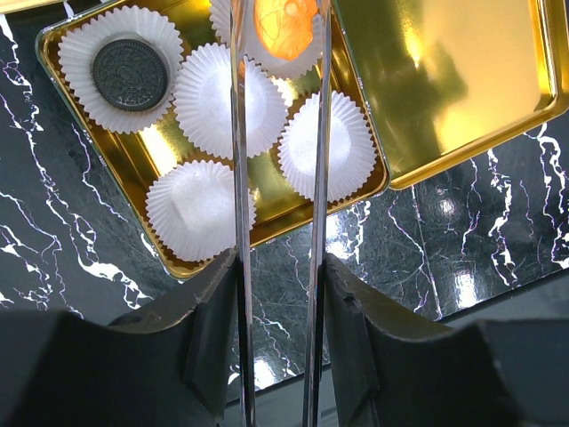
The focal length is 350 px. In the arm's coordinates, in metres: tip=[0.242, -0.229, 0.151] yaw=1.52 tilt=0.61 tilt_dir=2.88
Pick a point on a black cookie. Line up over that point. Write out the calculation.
Black cookie: pixel (129, 73)
Where the gripper would land: (260, 201)
Error right in the image ≈ -0.086 m
Error up in the image ≈ 0.088 m
Image right, in the arm's axes = (cos(yaw), sin(yaw)) = (cos(1.52), sin(1.52)) = (0.051, 0.999)
Image up, in the arm's axes = (-sin(yaw), cos(yaw)) = (-0.999, 0.051)
Move = error right × image right + error up × image up = -0.086 × (0.051, 0.999) + 0.088 × (-0.999, 0.051) = (-0.092, -0.081) m
Goal = tip + move = (0.242, -0.229) + (-0.092, -0.081) = (0.150, -0.310) m
Length of the move = √((-0.092)² + (-0.081)²) = 0.123 m
Lined up already (within 0.02 m)? 0.123 ≥ 0.02, so no
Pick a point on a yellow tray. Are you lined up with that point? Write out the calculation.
Yellow tray: pixel (139, 157)
Where the gripper would land: (260, 201)
Error right in the image ≈ -0.088 m
Error up in the image ≈ 0.032 m
Image right, in the arm's axes = (cos(yaw), sin(yaw)) = (cos(1.52), sin(1.52)) = (0.051, 0.999)
Image up, in the arm's axes = (-sin(yaw), cos(yaw)) = (-0.999, 0.051)
Move = error right × image right + error up × image up = -0.088 × (0.051, 0.999) + 0.032 × (-0.999, 0.051) = (-0.036, -0.086) m
Goal = tip + move = (0.242, -0.229) + (-0.036, -0.086) = (0.206, -0.315) m
Length of the move = √((-0.036)² + (-0.086)²) = 0.093 m
Lined up (within 0.02 m)? 0.093 ≥ 0.02, so no
